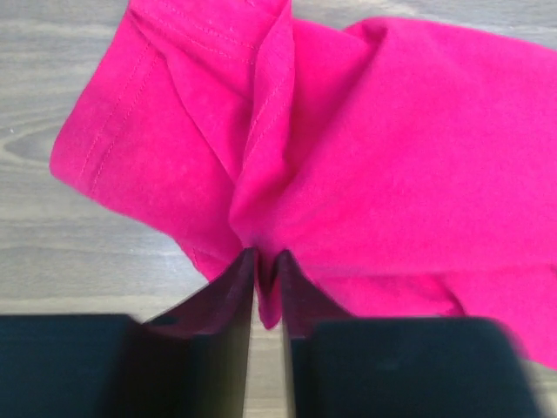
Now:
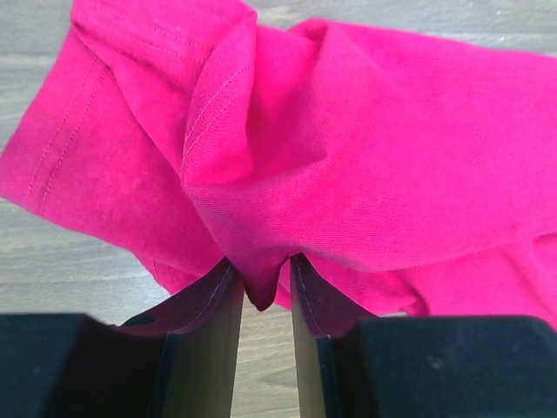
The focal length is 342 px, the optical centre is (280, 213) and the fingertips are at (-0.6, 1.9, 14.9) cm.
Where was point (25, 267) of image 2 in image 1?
[89, 236]
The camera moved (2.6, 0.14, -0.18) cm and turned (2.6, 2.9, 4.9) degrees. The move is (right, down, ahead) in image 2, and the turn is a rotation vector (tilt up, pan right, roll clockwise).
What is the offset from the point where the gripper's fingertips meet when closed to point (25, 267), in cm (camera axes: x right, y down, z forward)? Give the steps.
Same point in image 1: (89, 236)
Lens distortion: small
With the camera's turn undone = (89, 236) rotated by (-2.6, -2.9, -4.9) degrees = (68, 270)
Parallax in x = 68 - 25 = 43 px
Pixels from centre = 68 - 280 = -212 px
Depth = (focal length · move right - pixels from centre · move ahead) / parallax = (342 · 2.6 - (-212) · (-0.18)) / 43 = (889.2 - 38.16) / 43 = 851.04 / 43 = 19.8 cm
Right of the camera ≈ -15.0 cm
Down from the camera ≈ 3.2 cm
From the fingertips = (right, down, depth) - fingertips = (-15.0, 3.2, 19.8) - (-0.6, 1.9, 14.9) = (-14.4, 1.3, 4.9) cm
If I closed now, would that point be between the fingertips? no
